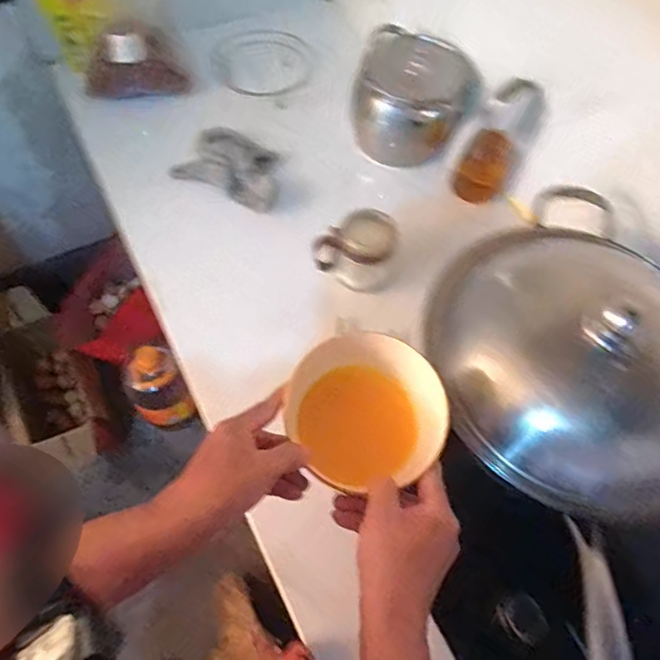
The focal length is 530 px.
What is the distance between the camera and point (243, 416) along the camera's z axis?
41.4 centimetres

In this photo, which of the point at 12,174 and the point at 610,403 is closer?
the point at 610,403

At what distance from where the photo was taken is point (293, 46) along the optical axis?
973mm

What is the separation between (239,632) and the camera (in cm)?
112.5

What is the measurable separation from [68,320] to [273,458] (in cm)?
107.5

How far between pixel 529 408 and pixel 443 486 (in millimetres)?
201

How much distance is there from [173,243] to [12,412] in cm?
57.6

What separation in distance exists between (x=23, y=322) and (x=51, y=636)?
108.2 centimetres

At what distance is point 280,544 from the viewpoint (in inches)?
45.02

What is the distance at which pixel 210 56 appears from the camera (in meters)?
0.932

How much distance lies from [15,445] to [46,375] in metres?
0.212

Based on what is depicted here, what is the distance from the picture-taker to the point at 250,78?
968mm

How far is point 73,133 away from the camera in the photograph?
1072 millimetres

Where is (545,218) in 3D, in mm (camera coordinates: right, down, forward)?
(263, -136, 646)

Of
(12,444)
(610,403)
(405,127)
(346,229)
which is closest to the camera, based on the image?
(610,403)

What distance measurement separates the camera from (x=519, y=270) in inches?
23.58

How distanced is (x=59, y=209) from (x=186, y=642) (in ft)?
3.187

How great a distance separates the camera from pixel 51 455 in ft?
3.672

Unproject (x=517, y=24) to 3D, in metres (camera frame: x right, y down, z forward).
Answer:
(0.270, -0.440, 0.764)

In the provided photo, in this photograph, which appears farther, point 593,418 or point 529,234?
point 529,234

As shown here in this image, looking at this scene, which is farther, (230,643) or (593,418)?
(230,643)

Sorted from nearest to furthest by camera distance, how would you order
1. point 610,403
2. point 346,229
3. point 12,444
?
1. point 610,403
2. point 346,229
3. point 12,444

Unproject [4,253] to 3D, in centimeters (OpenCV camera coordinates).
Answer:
(-72.2, -16.9, 117.7)
